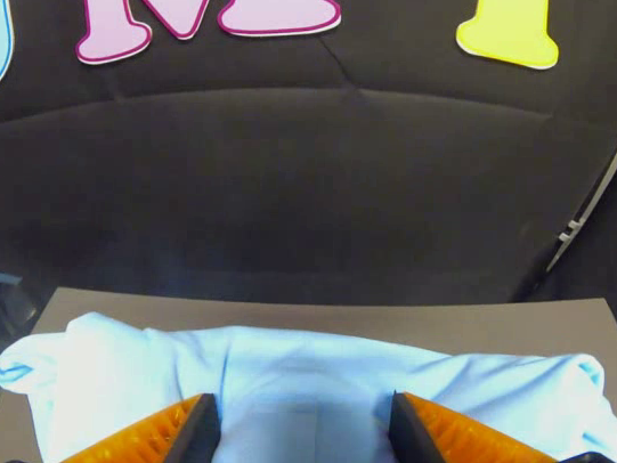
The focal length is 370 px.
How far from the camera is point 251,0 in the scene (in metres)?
0.355

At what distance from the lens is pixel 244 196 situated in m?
0.555

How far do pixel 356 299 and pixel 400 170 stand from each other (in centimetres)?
33.2

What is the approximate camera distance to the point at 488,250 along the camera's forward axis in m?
0.630

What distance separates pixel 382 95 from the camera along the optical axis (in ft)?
1.449

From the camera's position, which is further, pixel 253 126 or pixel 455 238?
pixel 455 238

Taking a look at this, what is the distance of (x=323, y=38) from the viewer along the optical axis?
391 mm

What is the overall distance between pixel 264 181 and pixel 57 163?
345 mm

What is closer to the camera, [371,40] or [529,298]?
[371,40]

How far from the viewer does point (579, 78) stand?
38.6 centimetres

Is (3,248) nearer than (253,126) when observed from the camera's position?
No

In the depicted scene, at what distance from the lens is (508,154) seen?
1.611 feet

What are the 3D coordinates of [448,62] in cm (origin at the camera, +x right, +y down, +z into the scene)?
(17.5, -24.7, 40.2)

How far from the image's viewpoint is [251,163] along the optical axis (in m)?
0.517

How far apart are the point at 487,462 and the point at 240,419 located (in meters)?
0.100

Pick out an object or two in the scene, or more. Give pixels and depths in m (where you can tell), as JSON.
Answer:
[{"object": "thin pale strip", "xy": [616, 161], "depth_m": 0.478}, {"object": "light blue buttoned shirt", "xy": [309, 389]}, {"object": "grey tabletop", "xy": [479, 322], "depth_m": 0.232}]

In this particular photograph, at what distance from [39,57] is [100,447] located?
1.859 feet

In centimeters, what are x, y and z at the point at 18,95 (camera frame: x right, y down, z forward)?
(-44.3, -25.2, 40.8)
